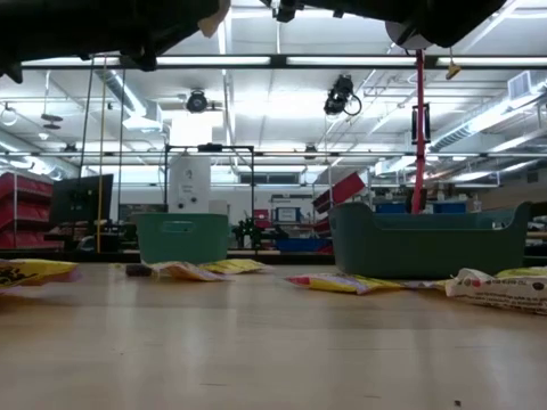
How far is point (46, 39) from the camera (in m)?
0.345
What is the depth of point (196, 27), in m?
0.387
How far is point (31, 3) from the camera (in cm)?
33.5
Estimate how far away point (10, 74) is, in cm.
35.3
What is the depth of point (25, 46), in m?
0.347
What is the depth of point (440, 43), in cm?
38.5
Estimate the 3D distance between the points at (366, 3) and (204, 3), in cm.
15.4
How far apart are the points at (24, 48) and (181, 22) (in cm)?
14.9
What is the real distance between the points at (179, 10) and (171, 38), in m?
0.040
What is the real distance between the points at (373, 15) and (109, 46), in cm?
26.0
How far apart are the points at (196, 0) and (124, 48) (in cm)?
8.5
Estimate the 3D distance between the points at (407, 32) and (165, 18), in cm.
22.8
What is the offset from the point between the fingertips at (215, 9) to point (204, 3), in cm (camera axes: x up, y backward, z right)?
-0.3, 1.7, -1.0
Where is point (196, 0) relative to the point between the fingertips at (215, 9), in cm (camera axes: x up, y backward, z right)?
-0.2, 2.0, -1.8
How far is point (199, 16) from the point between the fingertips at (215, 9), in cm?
2.8
